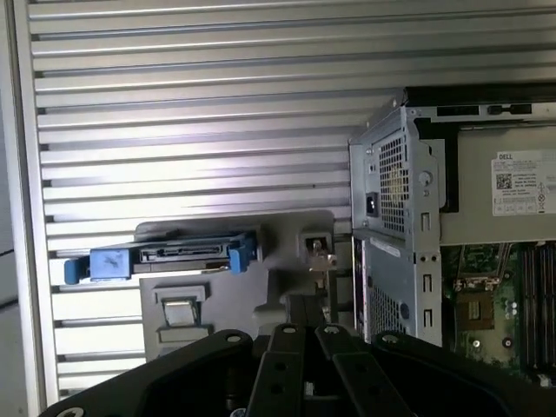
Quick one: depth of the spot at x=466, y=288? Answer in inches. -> 14.6 inches.
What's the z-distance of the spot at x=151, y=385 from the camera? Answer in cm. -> 8.3 centimetres.
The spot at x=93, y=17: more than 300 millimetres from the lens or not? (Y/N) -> Y.
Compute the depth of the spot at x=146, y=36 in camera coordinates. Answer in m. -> 0.372 metres.
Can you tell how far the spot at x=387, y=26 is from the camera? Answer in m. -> 0.373 metres.
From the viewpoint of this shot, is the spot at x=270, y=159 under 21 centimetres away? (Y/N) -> N.
